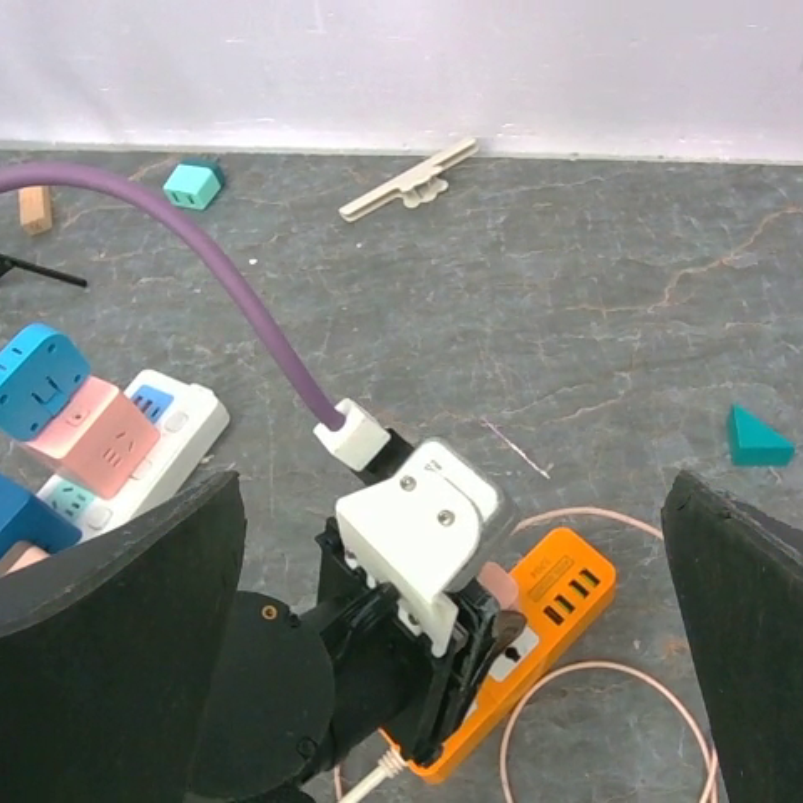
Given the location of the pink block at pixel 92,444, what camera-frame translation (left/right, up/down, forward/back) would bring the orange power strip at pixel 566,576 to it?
Left 30.0 cm / up 7.5 cm / forward 4.0 cm.

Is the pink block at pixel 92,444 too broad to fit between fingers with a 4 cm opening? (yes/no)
Yes.

